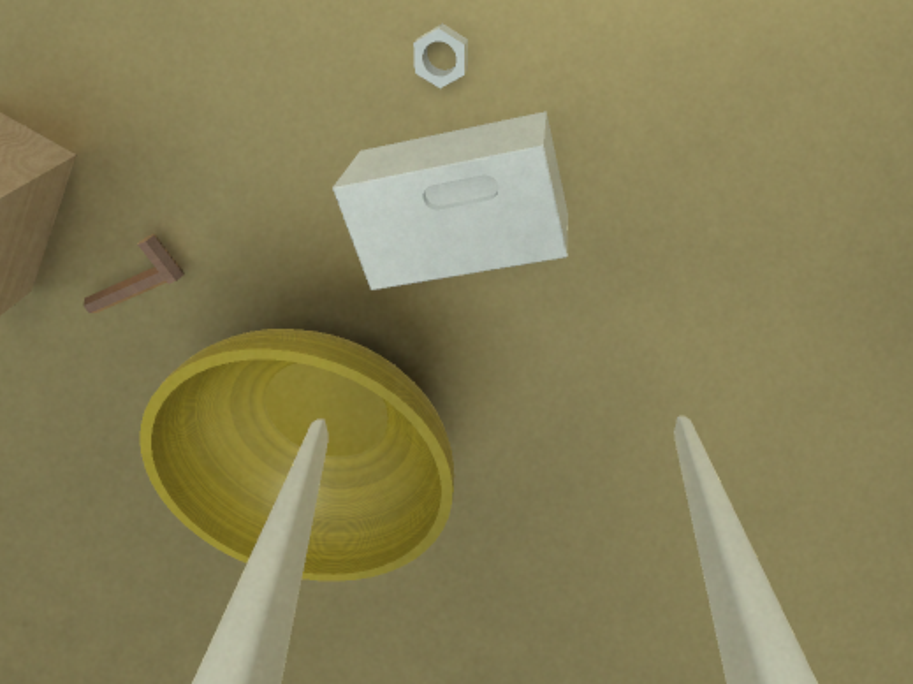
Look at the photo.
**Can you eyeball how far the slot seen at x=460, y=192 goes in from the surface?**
0.3 cm

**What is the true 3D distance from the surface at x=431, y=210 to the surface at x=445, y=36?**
5.4 cm

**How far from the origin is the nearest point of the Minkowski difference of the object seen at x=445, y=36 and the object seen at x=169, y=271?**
12.5 cm

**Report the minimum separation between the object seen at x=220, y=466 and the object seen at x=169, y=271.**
3.1 cm

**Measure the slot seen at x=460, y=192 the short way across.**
0.8 cm

